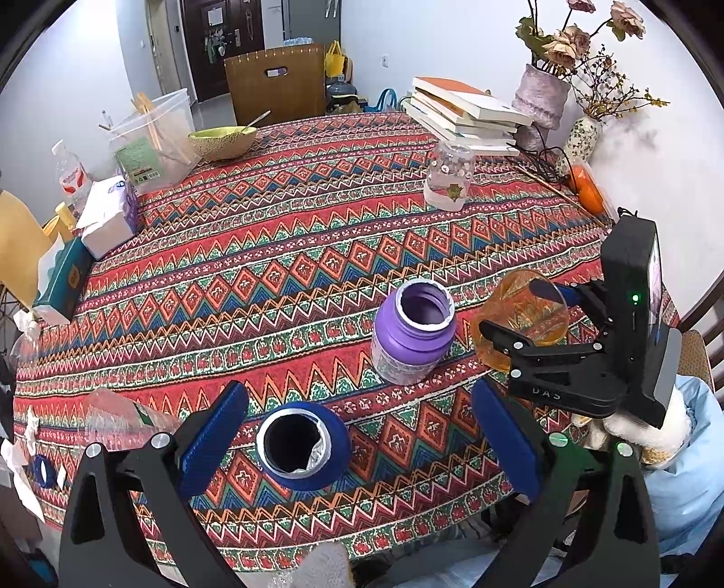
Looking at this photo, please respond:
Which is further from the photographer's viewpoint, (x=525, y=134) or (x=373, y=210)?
(x=525, y=134)

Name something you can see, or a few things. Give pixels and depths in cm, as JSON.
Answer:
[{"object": "open blue bottle", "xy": [303, 446], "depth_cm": 13.7}, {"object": "cup", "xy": [519, 321], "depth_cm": 20.3}]

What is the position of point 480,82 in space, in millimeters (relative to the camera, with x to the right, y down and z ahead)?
(478, -871, 756)

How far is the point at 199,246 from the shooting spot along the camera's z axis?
341 mm

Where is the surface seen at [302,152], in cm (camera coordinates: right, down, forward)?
(-10.9, -29.1, 47.3)

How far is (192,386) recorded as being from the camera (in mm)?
241

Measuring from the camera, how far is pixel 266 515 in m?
0.18

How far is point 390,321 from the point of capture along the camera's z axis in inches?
7.53

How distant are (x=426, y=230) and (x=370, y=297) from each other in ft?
0.44

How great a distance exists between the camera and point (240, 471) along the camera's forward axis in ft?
0.67

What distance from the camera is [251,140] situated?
1.461 ft

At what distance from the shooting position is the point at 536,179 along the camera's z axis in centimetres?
46.0

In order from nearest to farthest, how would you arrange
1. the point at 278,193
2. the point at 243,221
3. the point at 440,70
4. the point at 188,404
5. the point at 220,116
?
the point at 188,404
the point at 243,221
the point at 278,193
the point at 440,70
the point at 220,116

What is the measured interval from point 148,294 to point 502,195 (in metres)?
0.58

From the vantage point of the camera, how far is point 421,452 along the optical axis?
21.8 cm

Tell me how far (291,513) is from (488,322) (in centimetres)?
23.5

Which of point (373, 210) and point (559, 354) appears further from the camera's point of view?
point (373, 210)

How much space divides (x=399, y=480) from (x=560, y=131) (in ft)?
2.85
